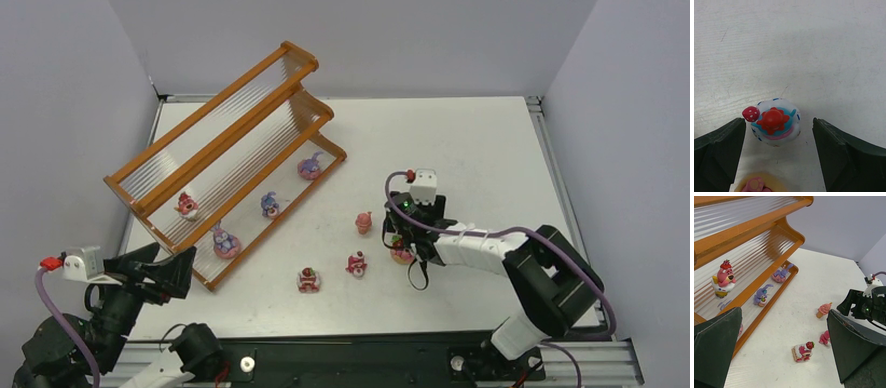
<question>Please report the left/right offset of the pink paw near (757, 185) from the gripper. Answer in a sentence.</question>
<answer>The side-to-side move that centers the gripper on the pink paw near (757, 185) is 1.9 cm to the left.</answer>
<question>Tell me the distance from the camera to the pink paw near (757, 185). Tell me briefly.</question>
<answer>The pink paw near (757, 185) sits 15.6 cm from the camera.</answer>
